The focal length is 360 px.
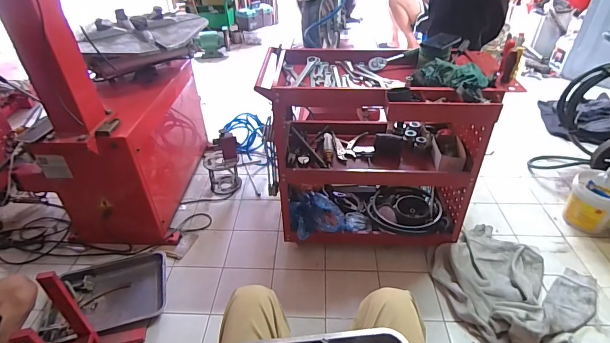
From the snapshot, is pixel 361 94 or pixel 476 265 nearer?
pixel 476 265

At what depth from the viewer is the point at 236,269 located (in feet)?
4.969

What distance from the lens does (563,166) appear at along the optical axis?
6.963ft

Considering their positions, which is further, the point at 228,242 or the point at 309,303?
the point at 228,242

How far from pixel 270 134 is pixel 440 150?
2.160ft

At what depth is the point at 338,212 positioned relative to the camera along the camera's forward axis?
152.8cm

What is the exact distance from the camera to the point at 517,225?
5.705 ft

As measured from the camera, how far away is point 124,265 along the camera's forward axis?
62.93 inches

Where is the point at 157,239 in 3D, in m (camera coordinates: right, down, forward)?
(-0.662, 0.306, 1.633)

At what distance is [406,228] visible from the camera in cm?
154.2

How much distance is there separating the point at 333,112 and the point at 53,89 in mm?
1554

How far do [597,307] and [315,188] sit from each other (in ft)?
3.870

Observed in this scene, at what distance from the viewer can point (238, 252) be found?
159.8 centimetres

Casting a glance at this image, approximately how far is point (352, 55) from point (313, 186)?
0.588m

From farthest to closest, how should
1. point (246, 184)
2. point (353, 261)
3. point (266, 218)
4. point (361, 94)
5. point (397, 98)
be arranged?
point (361, 94) > point (246, 184) > point (266, 218) > point (353, 261) > point (397, 98)

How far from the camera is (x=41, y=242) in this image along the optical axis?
1.766 metres

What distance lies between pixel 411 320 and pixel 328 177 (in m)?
0.980

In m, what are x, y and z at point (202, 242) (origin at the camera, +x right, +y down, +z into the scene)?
(-0.468, 0.323, 1.652)

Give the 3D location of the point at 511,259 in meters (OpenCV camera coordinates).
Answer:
(0.850, 0.363, 1.493)

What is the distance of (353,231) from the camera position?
1495mm

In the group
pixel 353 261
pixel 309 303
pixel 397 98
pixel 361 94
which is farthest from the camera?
pixel 361 94

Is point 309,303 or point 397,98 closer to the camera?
point 397,98

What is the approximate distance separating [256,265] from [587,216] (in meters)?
1.472
